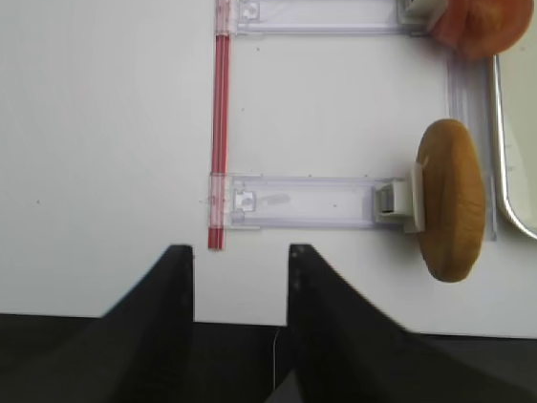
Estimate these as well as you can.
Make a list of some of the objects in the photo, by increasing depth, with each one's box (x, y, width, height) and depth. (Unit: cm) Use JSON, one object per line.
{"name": "brown bread bun", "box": [417, 119, 69, 164], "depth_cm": 23.3}
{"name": "white plastic block", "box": [374, 163, 51, 70], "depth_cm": 28.0}
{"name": "clear plastic rail", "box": [210, 175, 181, 54], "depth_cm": 32.8}

